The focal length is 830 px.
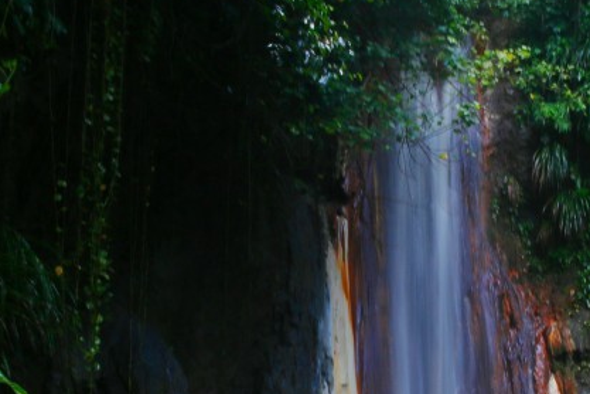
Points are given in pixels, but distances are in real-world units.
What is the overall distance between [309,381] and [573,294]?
362 centimetres

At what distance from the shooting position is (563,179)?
33.3 feet

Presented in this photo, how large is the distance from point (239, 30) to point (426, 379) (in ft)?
14.7

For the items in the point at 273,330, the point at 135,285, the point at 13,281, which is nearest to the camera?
the point at 13,281

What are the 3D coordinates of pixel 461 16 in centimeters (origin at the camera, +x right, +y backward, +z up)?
(170, -849, 180)

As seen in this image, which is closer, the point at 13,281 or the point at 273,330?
the point at 13,281

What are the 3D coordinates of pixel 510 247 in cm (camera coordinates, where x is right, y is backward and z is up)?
(265, -998, -61)

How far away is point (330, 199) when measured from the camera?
8.67 m

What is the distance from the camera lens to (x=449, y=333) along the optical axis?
911 cm

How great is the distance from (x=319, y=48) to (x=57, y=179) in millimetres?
2634

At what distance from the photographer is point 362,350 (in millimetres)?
8629

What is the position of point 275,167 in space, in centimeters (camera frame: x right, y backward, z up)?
(-16, -751, 24)

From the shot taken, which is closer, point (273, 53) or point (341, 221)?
point (273, 53)

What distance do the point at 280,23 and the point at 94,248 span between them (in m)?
2.49

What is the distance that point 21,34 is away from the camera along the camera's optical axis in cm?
433

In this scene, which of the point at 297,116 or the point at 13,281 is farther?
the point at 297,116

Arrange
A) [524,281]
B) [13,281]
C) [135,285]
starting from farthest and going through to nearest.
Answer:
[524,281]
[135,285]
[13,281]

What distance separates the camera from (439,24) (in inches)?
318

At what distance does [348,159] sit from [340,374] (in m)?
2.30

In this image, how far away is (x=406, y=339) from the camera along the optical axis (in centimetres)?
894

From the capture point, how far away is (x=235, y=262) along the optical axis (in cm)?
756

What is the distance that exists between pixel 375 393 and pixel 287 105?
337cm

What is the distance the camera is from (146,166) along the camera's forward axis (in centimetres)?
629
